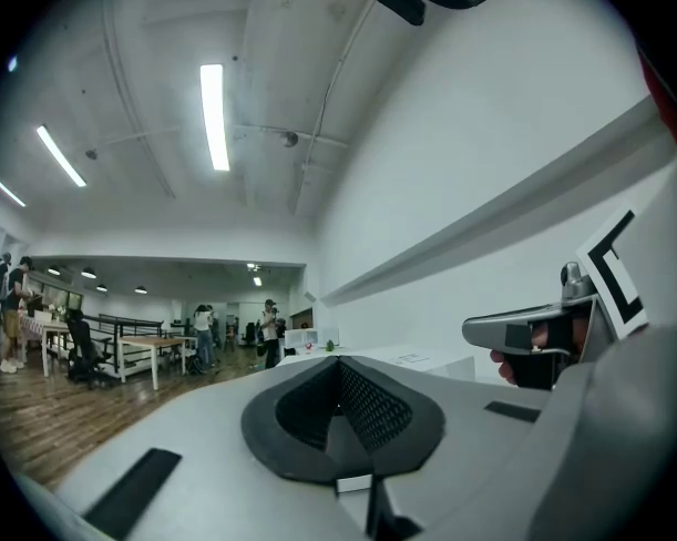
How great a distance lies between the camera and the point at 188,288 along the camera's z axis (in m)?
3.926

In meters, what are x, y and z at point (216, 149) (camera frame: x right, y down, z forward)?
(-1.269, -1.276, 1.292)

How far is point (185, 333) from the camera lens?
11.583 ft

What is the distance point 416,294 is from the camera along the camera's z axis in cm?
106.3

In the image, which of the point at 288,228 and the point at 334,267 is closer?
the point at 334,267

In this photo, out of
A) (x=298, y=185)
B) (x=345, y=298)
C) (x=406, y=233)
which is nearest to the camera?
(x=406, y=233)

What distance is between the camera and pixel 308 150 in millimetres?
1715

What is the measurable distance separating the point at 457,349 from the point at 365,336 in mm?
998

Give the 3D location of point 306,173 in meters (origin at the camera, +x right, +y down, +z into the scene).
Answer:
(-0.449, -1.367, 2.146)

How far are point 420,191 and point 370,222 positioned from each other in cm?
53.8

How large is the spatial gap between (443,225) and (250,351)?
16.835ft

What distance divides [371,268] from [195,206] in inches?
128.08

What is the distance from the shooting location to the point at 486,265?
25.03 inches

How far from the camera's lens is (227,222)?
2.549 meters

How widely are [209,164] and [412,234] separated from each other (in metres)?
2.867

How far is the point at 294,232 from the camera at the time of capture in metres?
2.947

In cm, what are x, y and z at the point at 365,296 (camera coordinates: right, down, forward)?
(27.1, 26.5, 167.7)

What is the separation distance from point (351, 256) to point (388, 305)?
0.589 m

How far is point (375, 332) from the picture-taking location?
148.3 cm

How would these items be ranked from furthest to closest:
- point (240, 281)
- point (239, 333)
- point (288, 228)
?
point (240, 281) → point (239, 333) → point (288, 228)

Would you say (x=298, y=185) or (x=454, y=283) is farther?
(x=298, y=185)

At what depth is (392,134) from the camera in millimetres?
1040

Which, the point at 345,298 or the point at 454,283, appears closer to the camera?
the point at 454,283
